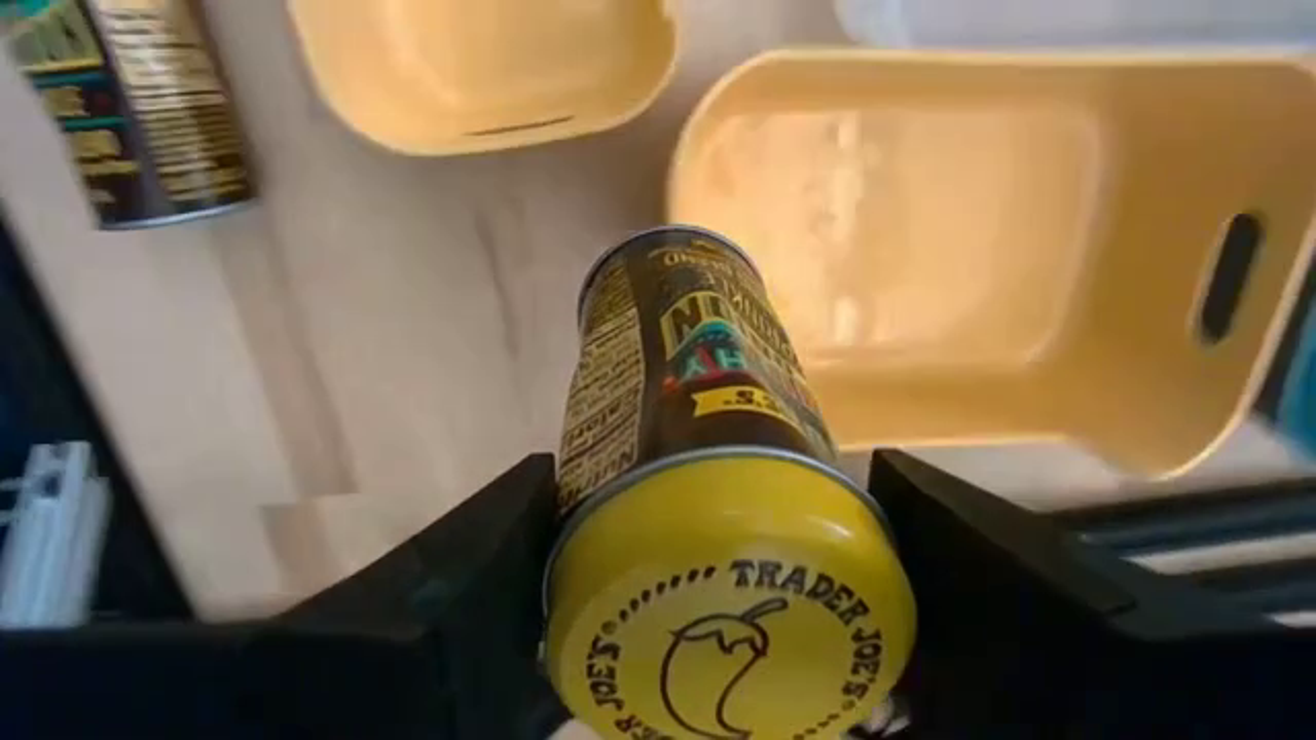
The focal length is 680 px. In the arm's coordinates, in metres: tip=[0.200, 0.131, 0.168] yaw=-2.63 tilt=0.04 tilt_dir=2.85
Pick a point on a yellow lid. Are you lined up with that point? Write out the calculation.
Yellow lid: pixel (733, 599)
Spot straight below the gripper: (719, 482)
Gap right in the image ~ -0.002 m
Gap up in the image ~ 0.005 m (as if seen from straight overhead; perspective puts the point's pixel below the landing spot)
Image right, in the arm's axes = (cos(yaw), sin(yaw)) = (cos(-2.63), sin(-2.63)) = (-0.872, -0.490)
Image up, in the arm's axes = (-sin(yaw), cos(yaw)) = (0.490, -0.872)
Move = gap right * image right + gap up * image up = -0.002 * (-0.872, -0.490) + 0.005 * (0.490, -0.872) = (0.004, -0.003) m
New position = tip + move = (0.200, 0.131) + (0.004, -0.003) = (0.204, 0.128) m
Distance to move = sqrt(0.004**2 + (-0.003)**2) = 0.005 m
Lined up (within 0.02 m)? 0.005 < 0.02, so yes
